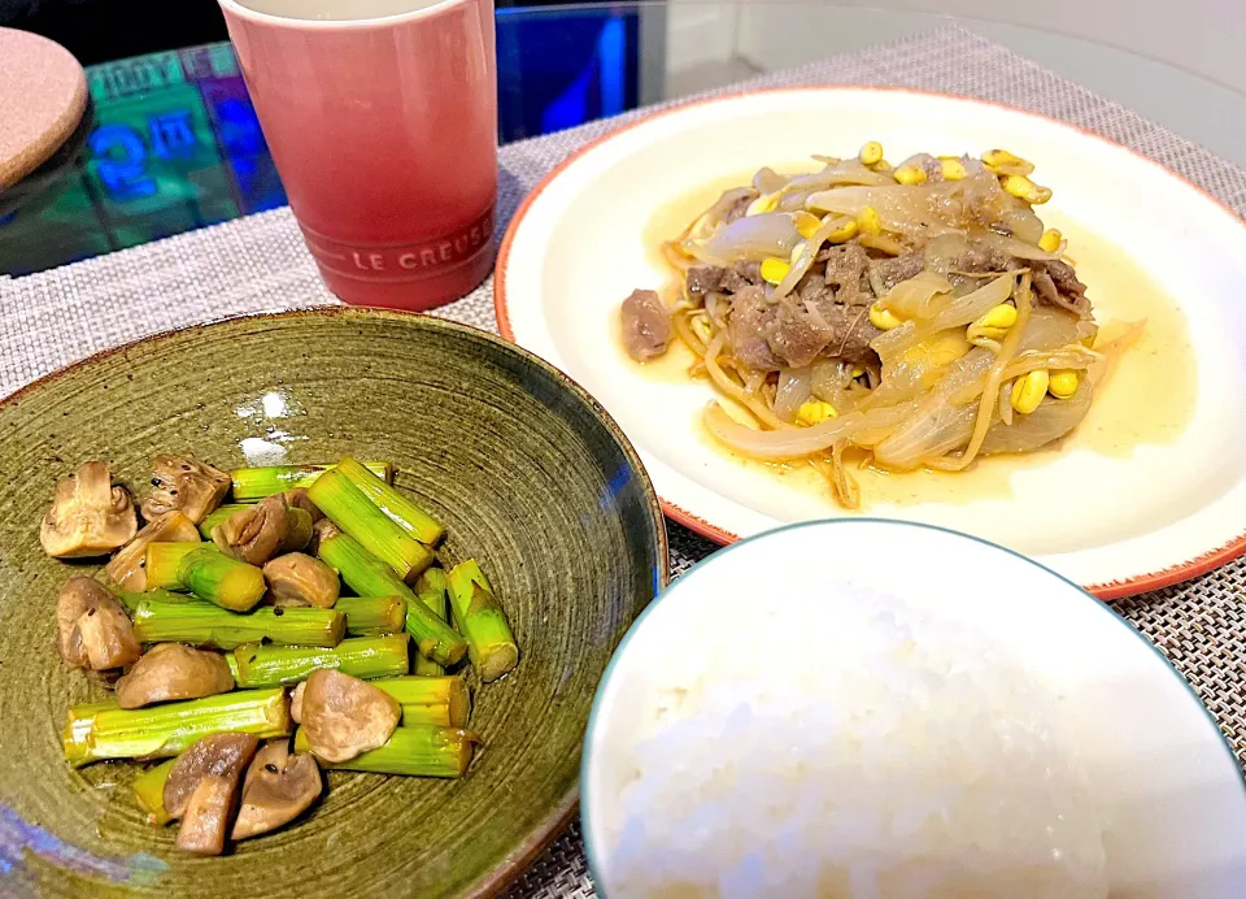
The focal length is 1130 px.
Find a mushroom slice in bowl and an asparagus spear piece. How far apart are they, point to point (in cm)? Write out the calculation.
Mushroom slice in bowl: at (173, 676), depth ≈ 24.5 cm
Asparagus spear piece: at (170, 725), depth ≈ 24.3 cm
Offset in the image plane ≈ 1.0 cm
Depth offset = 24.5 - 24.3 = 0.2 cm
Total distance = √(offset in the image plane² + depth offset²) = √(1.0² + 0.2²) = 1.0 cm
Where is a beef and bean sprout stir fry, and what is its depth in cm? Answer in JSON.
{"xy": [880, 317], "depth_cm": 33.2}
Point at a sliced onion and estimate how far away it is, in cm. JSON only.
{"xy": [798, 434], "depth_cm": 32.8}
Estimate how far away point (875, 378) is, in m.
0.343
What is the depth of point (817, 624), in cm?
22.5
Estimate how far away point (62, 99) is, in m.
0.457
